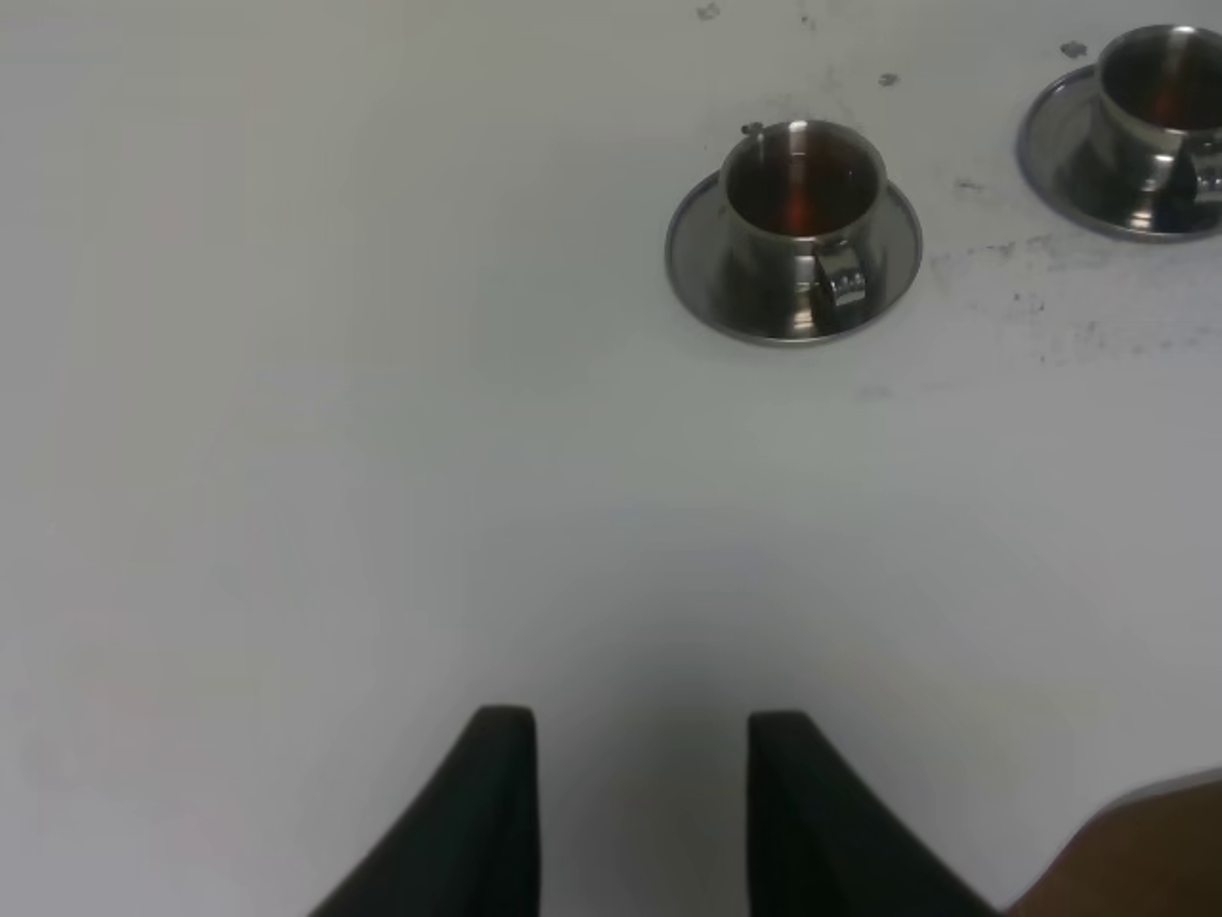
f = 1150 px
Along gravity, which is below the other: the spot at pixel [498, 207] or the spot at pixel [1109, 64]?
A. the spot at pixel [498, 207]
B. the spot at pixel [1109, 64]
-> A. the spot at pixel [498, 207]
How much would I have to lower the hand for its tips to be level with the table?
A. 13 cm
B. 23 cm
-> B. 23 cm
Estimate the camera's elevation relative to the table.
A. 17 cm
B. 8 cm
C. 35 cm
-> C. 35 cm
